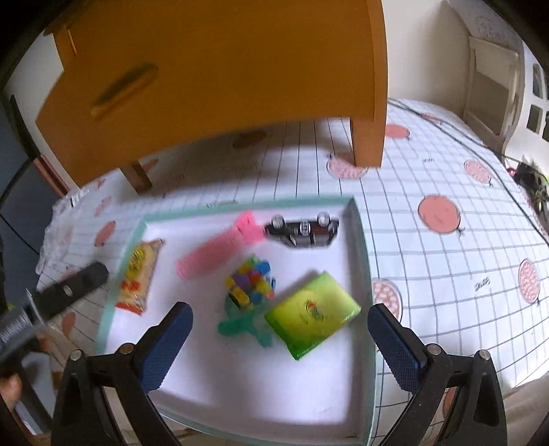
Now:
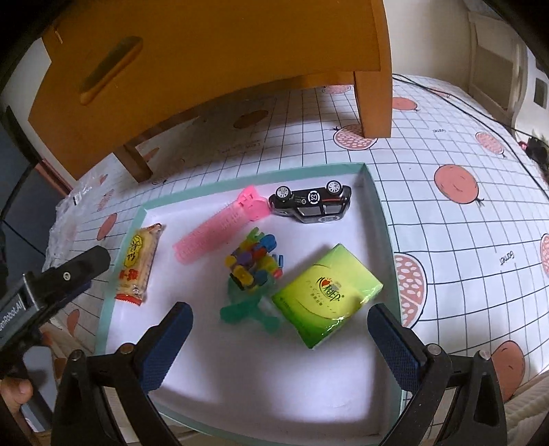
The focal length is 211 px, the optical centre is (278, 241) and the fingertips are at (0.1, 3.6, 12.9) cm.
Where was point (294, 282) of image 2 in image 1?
[284, 303]
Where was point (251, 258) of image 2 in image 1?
[248, 281]
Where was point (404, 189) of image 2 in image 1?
[388, 219]
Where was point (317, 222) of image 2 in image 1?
[306, 249]
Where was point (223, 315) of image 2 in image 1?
[221, 329]
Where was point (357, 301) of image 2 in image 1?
[338, 322]
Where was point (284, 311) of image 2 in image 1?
[275, 328]
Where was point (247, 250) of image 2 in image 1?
[245, 274]
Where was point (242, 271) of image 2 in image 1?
[239, 292]
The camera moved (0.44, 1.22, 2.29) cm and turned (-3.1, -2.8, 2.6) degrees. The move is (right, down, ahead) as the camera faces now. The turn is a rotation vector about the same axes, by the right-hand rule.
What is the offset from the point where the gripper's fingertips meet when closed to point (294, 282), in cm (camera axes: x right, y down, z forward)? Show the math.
Same point in image 1: (284, 303)
Lens distortion: small
Without the rotation = (284, 303) rotated by (3.1, 2.8, -2.6) degrees = (297, 290)
Parallax in y = 290 - 282 = 8 px, too small to triangulate
Depth ~ 14.7 cm
Right of the camera = (x - centre x) * depth / focal length = (294 - 278) * 14.7 / 211 = 1.1 cm
Down from the camera = (y - centre y) * depth / focal length = (282 - 241) * 14.7 / 211 = 2.9 cm
From the fingertips = (right, down, depth) - fingertips = (1.1, 2.9, 14.7) - (0.1, 3.6, 12.9) = (1.0, -0.7, 1.8) cm
Is that point where the fingertips would close? no
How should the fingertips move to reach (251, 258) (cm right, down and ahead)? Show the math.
Same point in image 1: (248, 281)
Lens distortion: small
Without the rotation = (248, 281) rotated by (3.1, 2.8, -2.6) degrees = (260, 270)
Parallax in y = 270 - 258 = 12 px
Pixels from centre = 270 - 241 = 29 px
Depth = (focal length * move down - pixels from centre * move ahead) / parallax = (211 * 1.22 - 29 * 2.29) / 12 = (257.42 - 66.41) / 12 = 191.01 / 12 = 15.9 cm
Right of the camera = (x - centre x) * depth / focal length = (251 - 278) * 15.9 / 211 = -2.0 cm
Down from the camera = (y - centre y) * depth / focal length = (258 - 241) * 15.9 / 211 = 1.3 cm
From the fingertips = (right, down, depth) - fingertips = (-2.0, 1.3, 15.9) - (0.1, 3.6, 12.9) = (-2.1, -2.3, 3.0) cm
Is that point where the fingertips would close? no
